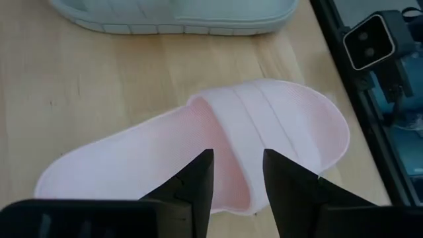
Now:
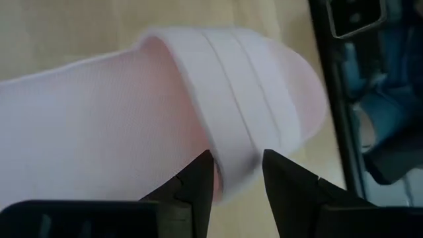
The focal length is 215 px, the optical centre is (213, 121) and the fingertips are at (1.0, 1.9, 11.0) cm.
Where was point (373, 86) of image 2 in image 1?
[403, 109]
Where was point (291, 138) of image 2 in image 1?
[311, 164]
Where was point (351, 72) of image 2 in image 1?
[379, 97]
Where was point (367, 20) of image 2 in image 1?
[381, 53]
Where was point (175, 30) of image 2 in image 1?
[214, 90]
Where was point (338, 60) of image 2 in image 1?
[362, 88]
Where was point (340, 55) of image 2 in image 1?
[364, 84]
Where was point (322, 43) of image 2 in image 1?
[344, 75]
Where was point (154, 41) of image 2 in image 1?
[200, 100]
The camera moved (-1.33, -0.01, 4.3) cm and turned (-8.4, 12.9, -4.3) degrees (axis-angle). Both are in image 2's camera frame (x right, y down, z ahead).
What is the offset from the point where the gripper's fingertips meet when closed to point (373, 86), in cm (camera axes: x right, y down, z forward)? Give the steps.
Same point in image 1: (403, 109)
Lens distortion: small
Without the rotation = (403, 109) rotated by (8.4, -12.9, 4.3) degrees = (333, 92)
Shift in x = 333 - 373 = -40 px
Pixels from centre = 333 - 213 = 120 px
Depth = (focal length · move right - pixels from centre · move ahead) / shift = (215 · (-1.33) - 120 · 4.3) / (-40) = (-285.95 - 516) / (-40) = -801.95 / (-40) = 20.0 cm
Right of the camera ≈ 15.1 cm
Down from the camera ≈ -3.3 cm
Offset = (right, down, depth) - fingertips = (15.1, -3.3, 20.0) - (1.0, 1.9, 11.0) = (14.1, -5.2, 9.0) cm
Is that point where the fingertips would close? no
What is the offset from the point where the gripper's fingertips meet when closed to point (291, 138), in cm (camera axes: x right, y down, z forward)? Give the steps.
Same point in image 1: (311, 164)
Lens distortion: small
Without the rotation = (311, 164) rotated by (8.4, -12.9, 4.3) degrees = (254, 135)
Shift in x = 254 - 291 = -37 px
Pixels from centre = 254 - 213 = 41 px
Depth = (focal length · move right - pixels from centre · move ahead) / shift = (215 · (-1.33) - 41 · 4.3) / (-37) = (-285.95 - 176.3) / (-37) = -462.25 / (-37) = 12.5 cm
Right of the camera = (x - centre x) · depth / focal length = (291 - 213) · 12.5 / 215 = 4.5 cm
Down from the camera = (y - centre y) · depth / focal length = (138 - 121) · 12.5 / 215 = 1.0 cm
Offset = (right, down, depth) - fingertips = (4.5, 1.0, 12.5) - (1.0, 1.9, 11.0) = (3.5, -0.9, 1.5) cm
Is that point where the fingertips would close? no
